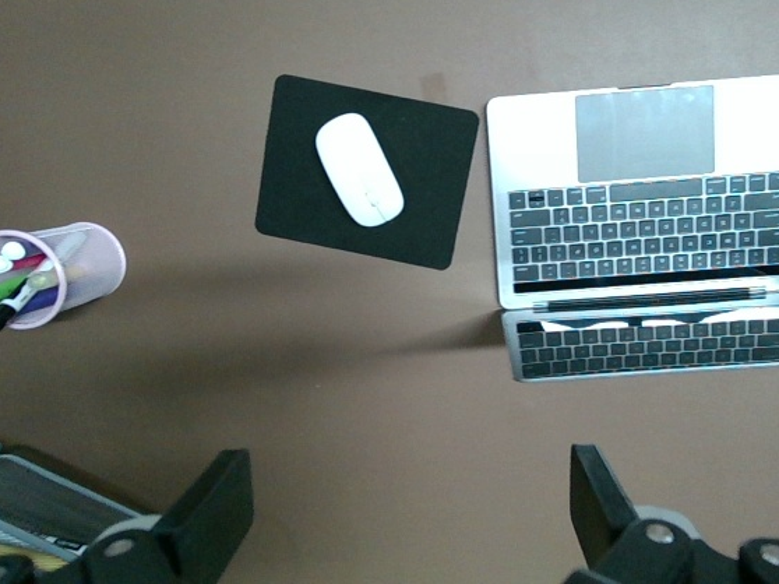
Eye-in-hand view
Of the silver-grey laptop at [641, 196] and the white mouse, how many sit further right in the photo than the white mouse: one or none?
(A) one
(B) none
(A) one
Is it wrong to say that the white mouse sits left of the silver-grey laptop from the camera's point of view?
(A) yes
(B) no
(B) no
